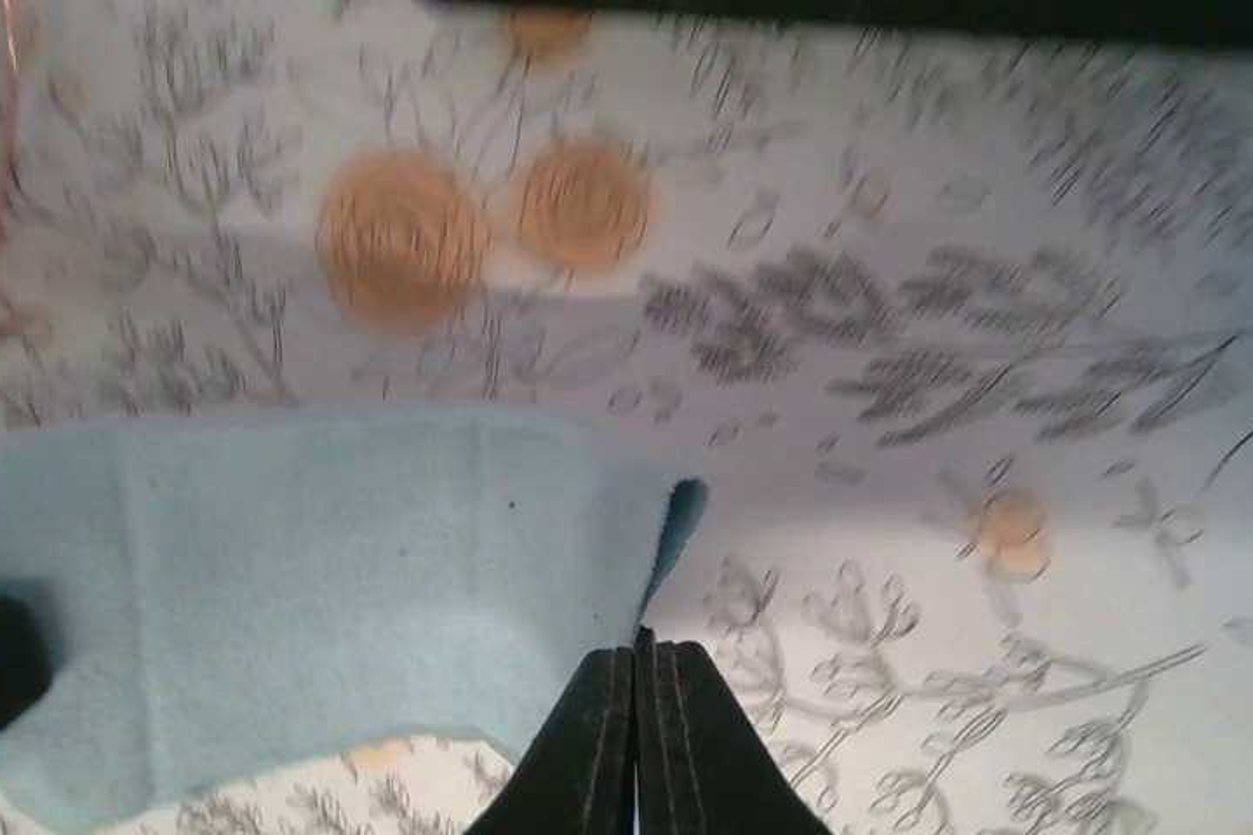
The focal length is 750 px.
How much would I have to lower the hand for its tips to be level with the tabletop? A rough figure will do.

6 cm.

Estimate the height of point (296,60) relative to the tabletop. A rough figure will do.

0 cm.

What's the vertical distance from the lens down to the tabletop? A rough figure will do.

15 cm.

